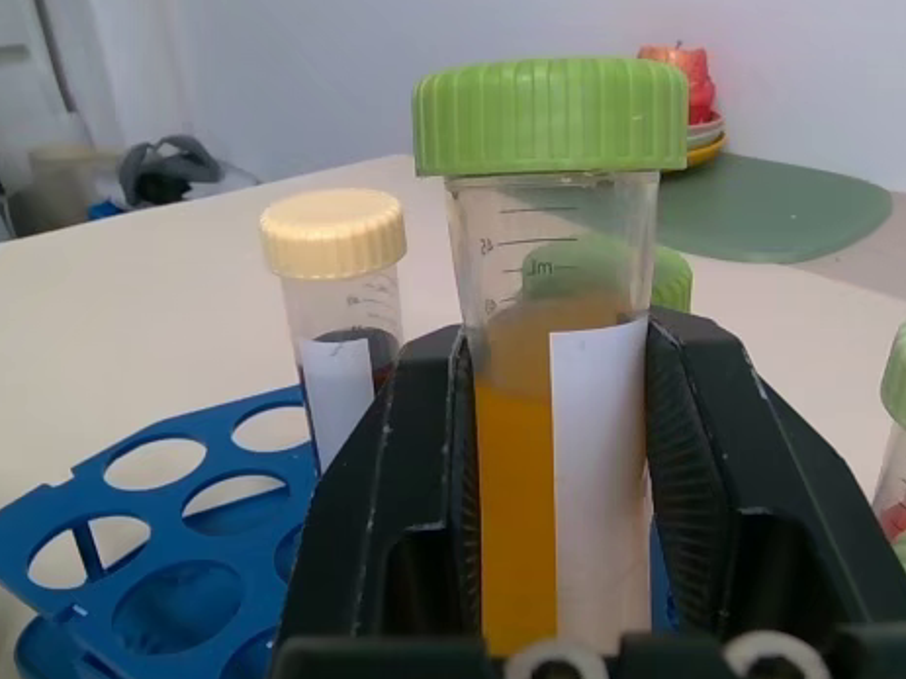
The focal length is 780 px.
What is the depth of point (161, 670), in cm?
14.5
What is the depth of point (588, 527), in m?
0.094
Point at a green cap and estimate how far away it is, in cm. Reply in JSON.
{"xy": [580, 114], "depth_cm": 7.6}
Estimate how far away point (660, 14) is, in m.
0.644
